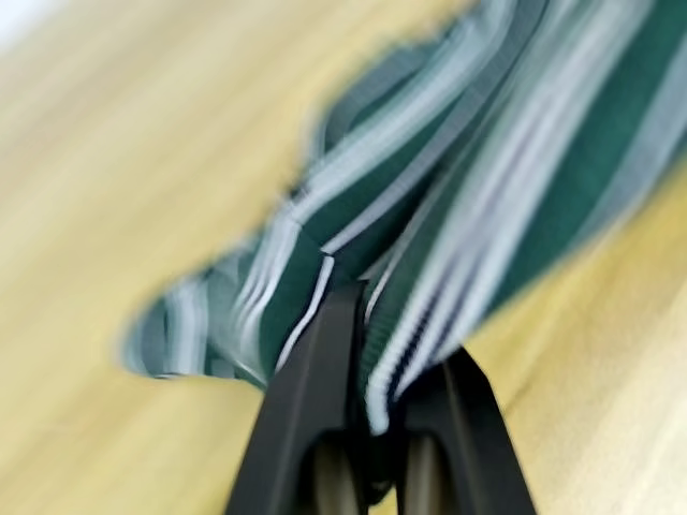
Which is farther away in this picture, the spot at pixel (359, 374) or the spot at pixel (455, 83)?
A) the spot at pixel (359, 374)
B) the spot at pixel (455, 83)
B) the spot at pixel (455, 83)
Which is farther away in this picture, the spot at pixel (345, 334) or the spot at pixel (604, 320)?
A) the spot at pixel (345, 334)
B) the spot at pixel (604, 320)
B) the spot at pixel (604, 320)
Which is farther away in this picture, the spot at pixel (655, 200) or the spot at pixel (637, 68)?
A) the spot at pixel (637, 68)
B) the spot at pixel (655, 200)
B) the spot at pixel (655, 200)
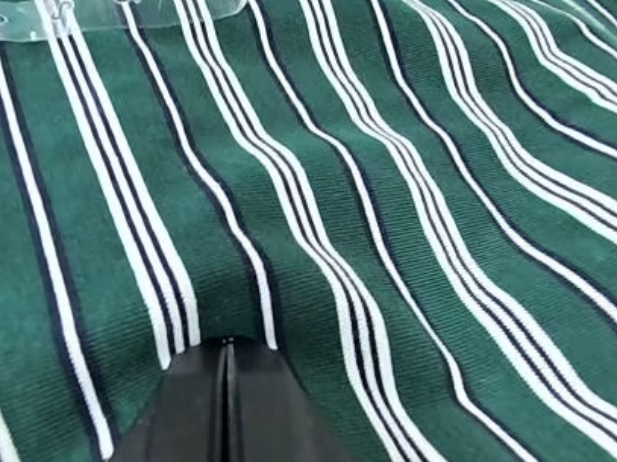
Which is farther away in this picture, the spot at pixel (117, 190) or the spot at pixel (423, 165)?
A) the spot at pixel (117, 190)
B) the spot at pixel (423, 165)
B) the spot at pixel (423, 165)
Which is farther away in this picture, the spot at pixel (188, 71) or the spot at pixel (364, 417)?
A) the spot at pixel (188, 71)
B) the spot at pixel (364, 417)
A) the spot at pixel (188, 71)
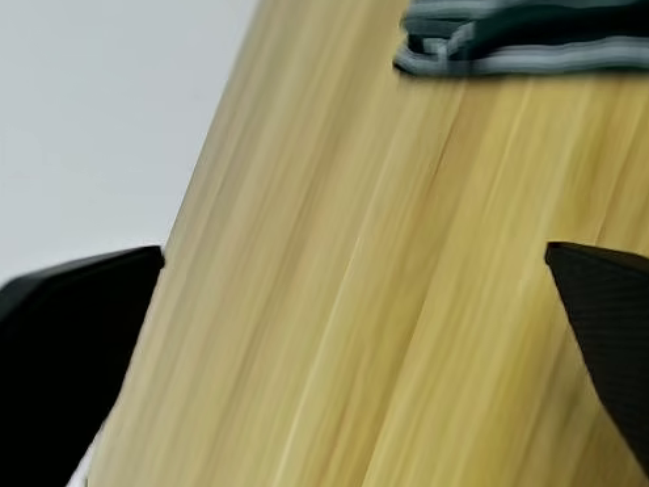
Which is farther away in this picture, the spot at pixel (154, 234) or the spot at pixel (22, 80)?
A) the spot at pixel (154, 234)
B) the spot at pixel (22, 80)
A) the spot at pixel (154, 234)
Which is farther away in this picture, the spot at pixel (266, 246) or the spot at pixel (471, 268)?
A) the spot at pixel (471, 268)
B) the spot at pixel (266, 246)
B) the spot at pixel (266, 246)
